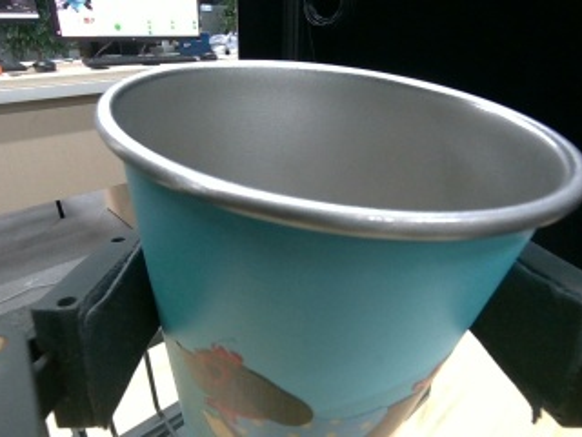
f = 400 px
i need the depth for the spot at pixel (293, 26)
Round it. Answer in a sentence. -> Along the camera's viewing axis, the spot at pixel (293, 26) is 46 in out.
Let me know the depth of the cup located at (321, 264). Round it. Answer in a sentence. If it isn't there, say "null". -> The distance between the camera and the cup located at (321, 264) comes out to 2 in.
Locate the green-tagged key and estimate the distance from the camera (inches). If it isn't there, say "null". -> null
